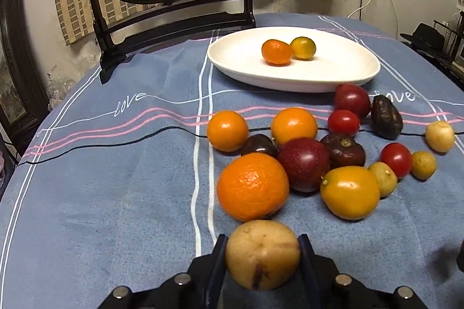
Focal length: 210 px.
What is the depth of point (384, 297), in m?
0.07
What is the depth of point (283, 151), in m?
0.15
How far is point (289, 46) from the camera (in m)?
0.26
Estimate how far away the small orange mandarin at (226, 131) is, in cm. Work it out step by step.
Actual size ≈ 3.5 cm
Endpoints: (215, 148), (239, 114)
Apparent size = √((239 − 215)² + (148 − 114)²) = 42 px
Depth = focal length × actual size / apparent size = 210 × 3.5 / 42 = 17.5 cm
